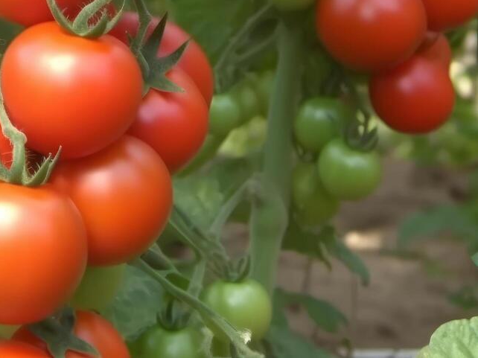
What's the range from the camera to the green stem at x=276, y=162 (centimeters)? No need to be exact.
103 cm.
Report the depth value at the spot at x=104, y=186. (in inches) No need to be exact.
Close to 26 in.
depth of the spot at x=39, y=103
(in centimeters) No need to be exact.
The camera is 64 cm from the spot at x=39, y=103.
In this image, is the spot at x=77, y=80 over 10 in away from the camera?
Yes
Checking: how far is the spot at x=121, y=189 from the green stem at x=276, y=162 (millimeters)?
About 389 mm, straight-line.
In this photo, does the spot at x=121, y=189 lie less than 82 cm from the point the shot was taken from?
Yes
